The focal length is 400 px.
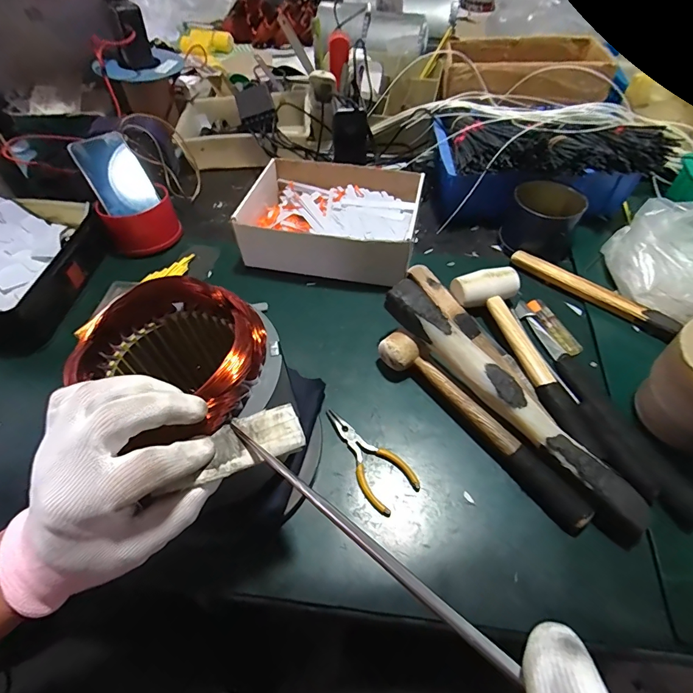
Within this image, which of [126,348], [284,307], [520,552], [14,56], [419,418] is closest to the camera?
[126,348]

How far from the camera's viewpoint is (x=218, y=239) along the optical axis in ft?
2.12

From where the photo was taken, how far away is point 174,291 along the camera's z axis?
322 mm

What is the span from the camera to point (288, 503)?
0.38 meters

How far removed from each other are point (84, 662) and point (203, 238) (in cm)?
57.1

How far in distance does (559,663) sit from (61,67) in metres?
1.06

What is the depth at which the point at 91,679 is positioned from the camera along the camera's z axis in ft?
1.43

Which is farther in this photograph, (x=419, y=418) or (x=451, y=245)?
(x=451, y=245)

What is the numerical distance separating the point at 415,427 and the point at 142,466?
0.29m

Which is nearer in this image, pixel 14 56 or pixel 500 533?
pixel 500 533

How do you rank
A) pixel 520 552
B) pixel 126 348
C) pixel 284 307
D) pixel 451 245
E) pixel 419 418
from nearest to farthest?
pixel 126 348
pixel 520 552
pixel 419 418
pixel 284 307
pixel 451 245

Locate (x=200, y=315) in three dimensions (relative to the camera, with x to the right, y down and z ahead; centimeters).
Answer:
(-12.6, -2.7, 34.4)

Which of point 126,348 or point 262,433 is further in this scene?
point 126,348

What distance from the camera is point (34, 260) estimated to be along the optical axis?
551 mm

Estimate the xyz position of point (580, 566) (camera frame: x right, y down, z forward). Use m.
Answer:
(0.210, 0.197, 0.356)

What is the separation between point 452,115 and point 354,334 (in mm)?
430

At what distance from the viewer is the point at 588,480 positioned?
0.36 meters

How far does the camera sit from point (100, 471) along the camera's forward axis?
209 millimetres

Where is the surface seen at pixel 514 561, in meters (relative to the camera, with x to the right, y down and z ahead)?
(0.153, 0.195, 0.360)

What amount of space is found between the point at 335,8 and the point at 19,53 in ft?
1.97

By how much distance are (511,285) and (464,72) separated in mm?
430

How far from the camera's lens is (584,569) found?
355 millimetres

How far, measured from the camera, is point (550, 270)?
0.56 meters
